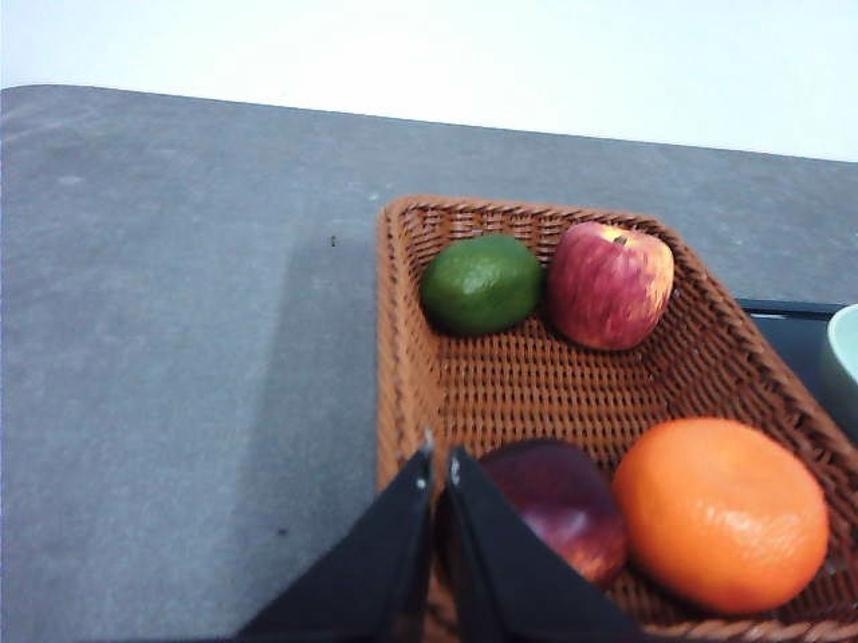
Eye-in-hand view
Input: For someone facing the camera, would it be right to tell them the green fruit near <480, 287> is on their left compared to the apple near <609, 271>?
Output: no
Input: To slide the green fruit near <480, 287> horizontally in the image until it touches the apple, which way does the green fruit near <480, 287> move, right or left?
Output: right
Input: Is it true that the green fruit near <480, 287> is closer to the camera than the orange near <725, 512>?
Output: no
Input: Towing the orange near <725, 512> and the apple away from the lens together, is the orange near <725, 512> the trailing one?
Output: yes
Input: If someone viewed this photo upside down, would the apple look higher than the orange near <725, 512> to them?
Output: no
